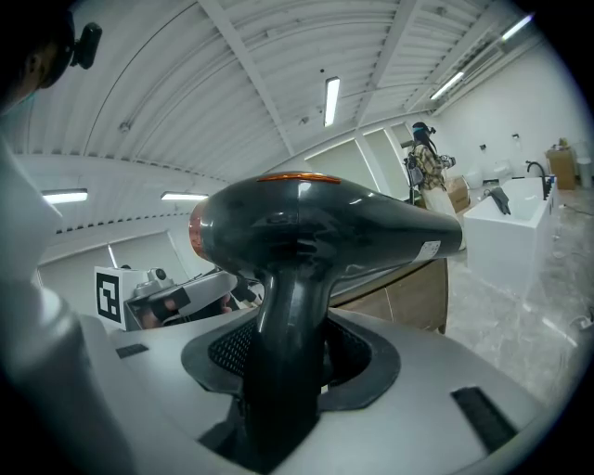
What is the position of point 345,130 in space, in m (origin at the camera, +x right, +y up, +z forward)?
(1.259, 2.704, 2.898)

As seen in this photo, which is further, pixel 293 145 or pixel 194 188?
pixel 293 145

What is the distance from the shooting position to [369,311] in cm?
62.9

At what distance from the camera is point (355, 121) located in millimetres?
2765

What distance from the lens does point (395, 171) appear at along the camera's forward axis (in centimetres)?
316.8

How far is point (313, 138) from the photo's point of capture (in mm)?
3050

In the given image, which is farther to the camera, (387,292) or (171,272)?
(171,272)

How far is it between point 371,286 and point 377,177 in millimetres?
3742

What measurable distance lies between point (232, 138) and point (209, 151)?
450 mm

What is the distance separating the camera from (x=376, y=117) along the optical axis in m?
2.673

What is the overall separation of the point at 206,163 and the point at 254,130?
1.080 metres

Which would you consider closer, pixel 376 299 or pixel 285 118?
pixel 376 299

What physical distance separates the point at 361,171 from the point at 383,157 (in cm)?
78.9

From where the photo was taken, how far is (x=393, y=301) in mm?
602

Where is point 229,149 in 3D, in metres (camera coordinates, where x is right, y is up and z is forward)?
(-1.188, 1.604, 2.164)

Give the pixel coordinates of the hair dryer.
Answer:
(316, 232)

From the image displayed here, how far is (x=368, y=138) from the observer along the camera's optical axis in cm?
310.5

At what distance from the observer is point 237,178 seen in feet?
11.285
